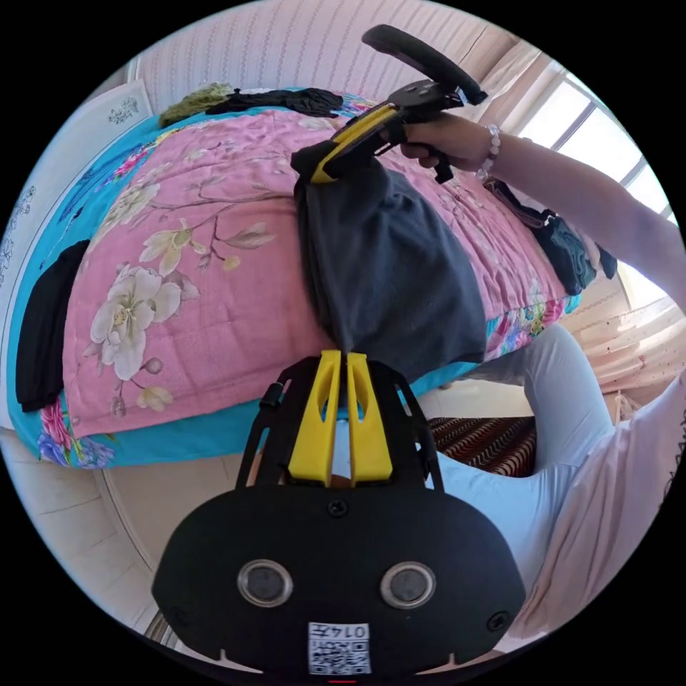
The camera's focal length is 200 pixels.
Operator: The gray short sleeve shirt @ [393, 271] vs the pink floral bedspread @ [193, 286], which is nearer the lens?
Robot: the pink floral bedspread
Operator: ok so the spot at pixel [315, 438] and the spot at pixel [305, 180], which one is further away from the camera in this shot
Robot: the spot at pixel [305, 180]
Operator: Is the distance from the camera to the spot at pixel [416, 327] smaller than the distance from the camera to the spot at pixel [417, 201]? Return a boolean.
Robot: true
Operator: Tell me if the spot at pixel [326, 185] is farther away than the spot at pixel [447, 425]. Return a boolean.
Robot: false
